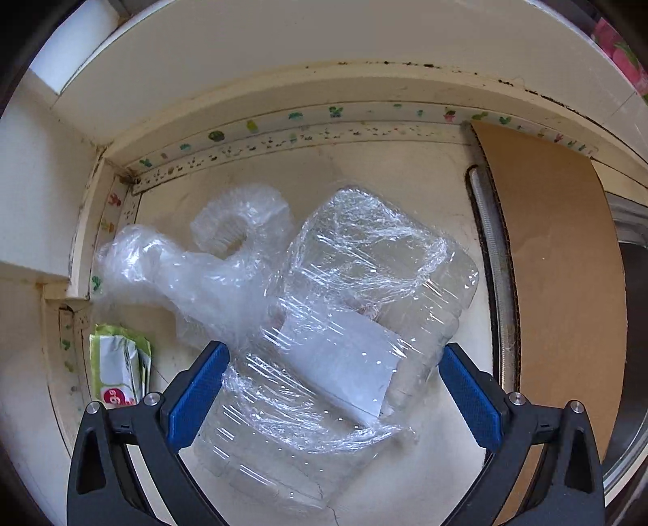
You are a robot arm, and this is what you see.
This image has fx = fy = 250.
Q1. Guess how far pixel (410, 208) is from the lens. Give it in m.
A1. ~0.136 meters

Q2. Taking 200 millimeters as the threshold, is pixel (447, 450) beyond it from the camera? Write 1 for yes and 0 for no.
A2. 0

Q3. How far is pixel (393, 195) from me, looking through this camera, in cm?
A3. ~13.9 centimeters

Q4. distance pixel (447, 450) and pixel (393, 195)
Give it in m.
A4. ~0.152 meters

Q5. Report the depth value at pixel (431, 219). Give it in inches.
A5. ~5.3 inches

